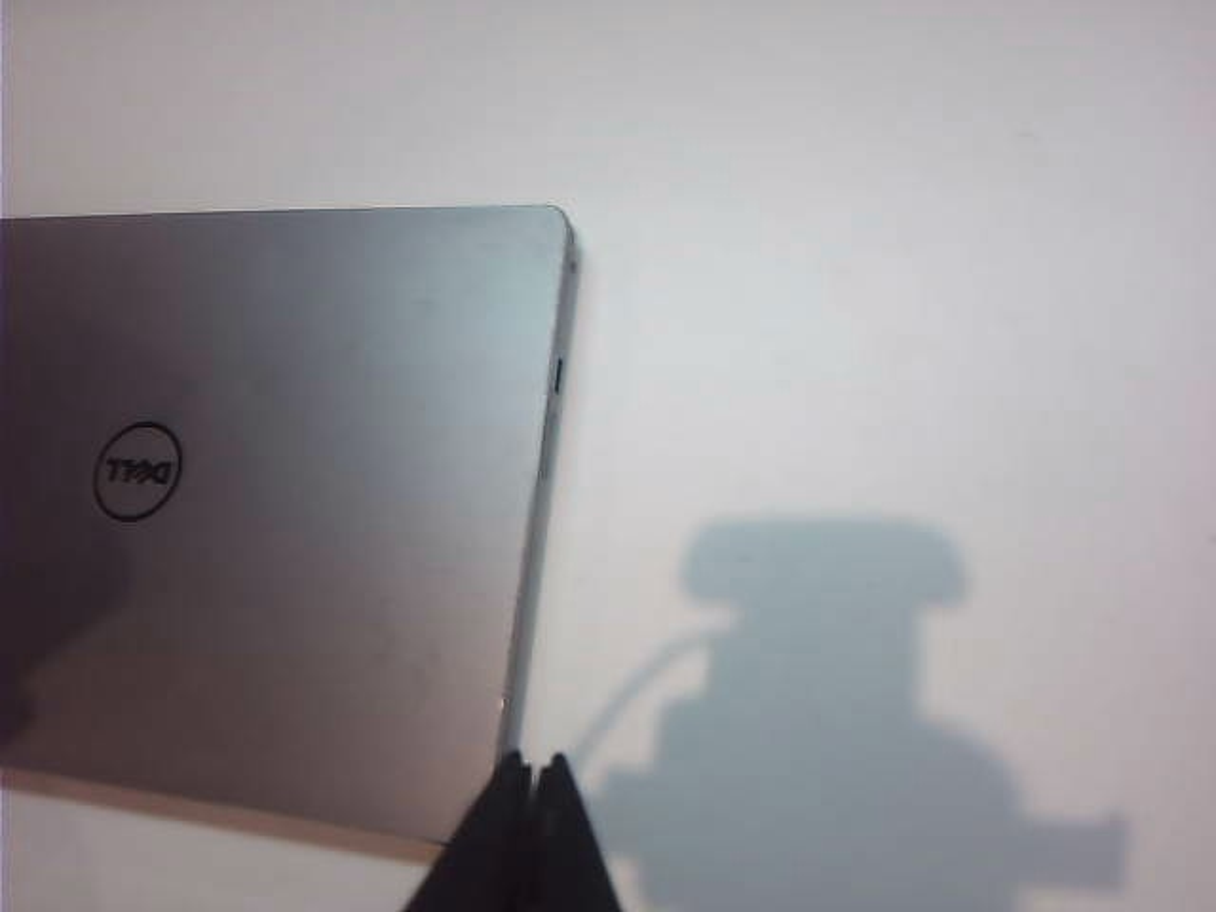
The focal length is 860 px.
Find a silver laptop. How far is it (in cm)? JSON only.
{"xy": [276, 418], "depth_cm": 32.9}
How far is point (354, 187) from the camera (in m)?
0.377
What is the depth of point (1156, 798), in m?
0.251
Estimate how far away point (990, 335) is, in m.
0.298
